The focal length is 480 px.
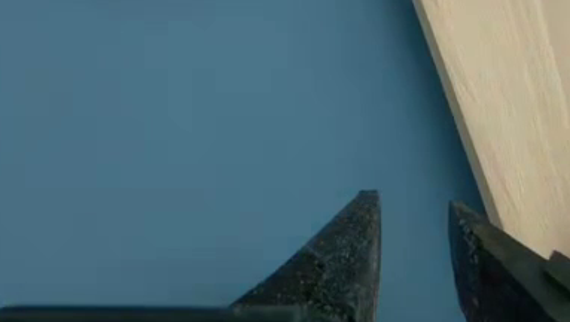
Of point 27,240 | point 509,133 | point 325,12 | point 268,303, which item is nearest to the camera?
point 268,303

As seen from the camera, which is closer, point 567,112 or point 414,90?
point 567,112

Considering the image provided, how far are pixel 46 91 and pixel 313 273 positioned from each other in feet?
0.874

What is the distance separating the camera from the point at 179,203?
271 mm

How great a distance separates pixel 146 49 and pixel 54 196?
96 mm

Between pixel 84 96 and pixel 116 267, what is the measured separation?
99 millimetres

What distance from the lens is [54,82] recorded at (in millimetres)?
293

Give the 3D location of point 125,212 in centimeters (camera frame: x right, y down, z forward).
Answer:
(-8.2, 2.6, 27.0)

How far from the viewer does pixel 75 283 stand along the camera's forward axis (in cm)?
26.0

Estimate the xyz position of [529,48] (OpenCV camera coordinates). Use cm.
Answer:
(13.8, -6.4, 25.2)

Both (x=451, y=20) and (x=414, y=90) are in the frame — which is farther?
(x=414, y=90)

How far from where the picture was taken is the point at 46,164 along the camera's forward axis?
278 mm

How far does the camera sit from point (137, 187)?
0.274m

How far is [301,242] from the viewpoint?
265 millimetres

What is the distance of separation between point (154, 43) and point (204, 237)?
0.401ft

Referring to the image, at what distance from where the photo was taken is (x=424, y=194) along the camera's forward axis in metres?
0.273

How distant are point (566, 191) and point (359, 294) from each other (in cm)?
20.5

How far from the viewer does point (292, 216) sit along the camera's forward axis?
0.883 feet

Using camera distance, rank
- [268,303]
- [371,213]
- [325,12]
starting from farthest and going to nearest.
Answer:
[325,12] > [371,213] > [268,303]

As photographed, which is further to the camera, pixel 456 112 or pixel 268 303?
pixel 456 112

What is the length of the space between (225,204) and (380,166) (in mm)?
90

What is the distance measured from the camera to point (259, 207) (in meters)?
0.271

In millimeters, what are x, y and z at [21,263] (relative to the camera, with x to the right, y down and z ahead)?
(-128, 49, 263)
